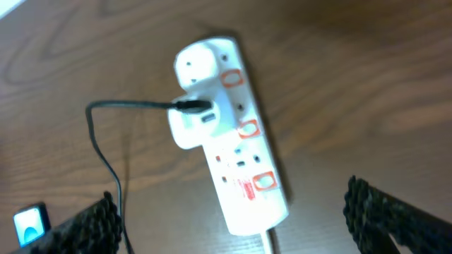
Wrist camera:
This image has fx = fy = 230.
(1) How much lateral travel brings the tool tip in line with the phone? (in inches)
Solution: left: 12.5 inches
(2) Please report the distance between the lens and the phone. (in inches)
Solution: 14.7 inches
